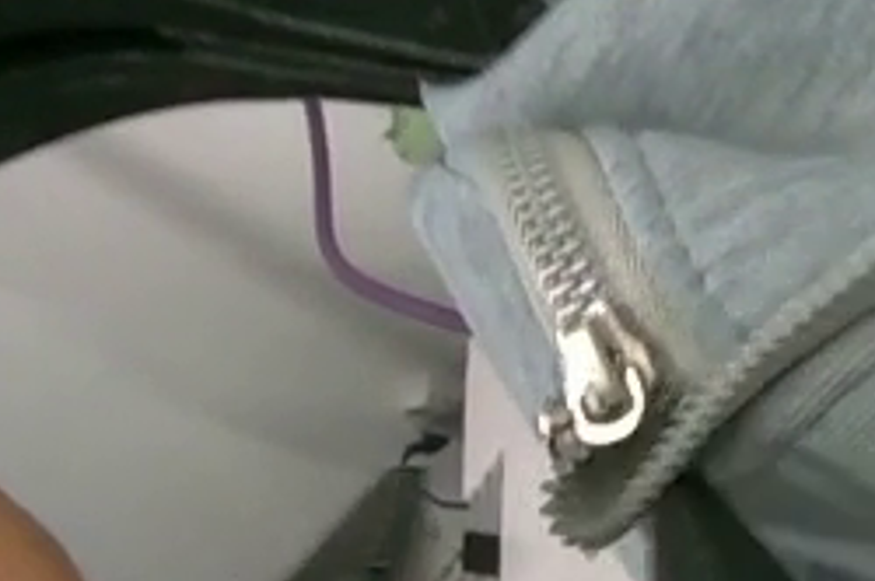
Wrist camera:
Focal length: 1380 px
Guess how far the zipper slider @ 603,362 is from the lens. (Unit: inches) 5.8 in
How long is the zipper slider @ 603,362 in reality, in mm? 16 mm
